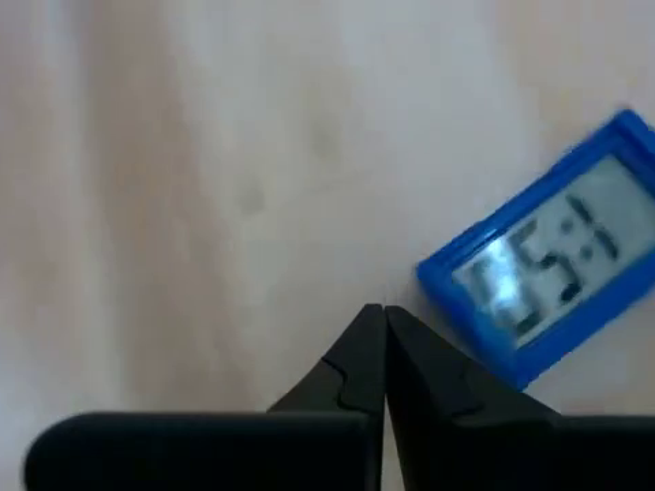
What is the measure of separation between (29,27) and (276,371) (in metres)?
0.148

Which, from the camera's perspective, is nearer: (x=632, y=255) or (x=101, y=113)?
(x=632, y=255)

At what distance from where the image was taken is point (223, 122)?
0.436 feet

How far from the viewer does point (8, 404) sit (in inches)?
5.10

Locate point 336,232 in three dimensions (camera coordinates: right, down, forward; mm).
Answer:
(2, -3, 119)

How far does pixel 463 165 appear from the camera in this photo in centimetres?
11.5

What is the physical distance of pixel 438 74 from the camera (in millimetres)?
121

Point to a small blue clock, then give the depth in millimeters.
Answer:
(580, 244), 102 millimeters

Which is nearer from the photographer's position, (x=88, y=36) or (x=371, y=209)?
(x=371, y=209)

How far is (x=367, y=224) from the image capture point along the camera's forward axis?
4.61 inches

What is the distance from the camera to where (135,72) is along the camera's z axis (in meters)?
0.143

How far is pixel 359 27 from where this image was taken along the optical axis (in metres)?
0.129

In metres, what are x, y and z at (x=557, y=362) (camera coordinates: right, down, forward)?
(0.054, 0.027, 0.101)

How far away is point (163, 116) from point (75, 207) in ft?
0.127

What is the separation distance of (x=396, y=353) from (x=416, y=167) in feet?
0.178

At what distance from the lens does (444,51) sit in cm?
12.2

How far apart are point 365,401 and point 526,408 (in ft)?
0.071

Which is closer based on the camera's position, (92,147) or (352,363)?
(352,363)
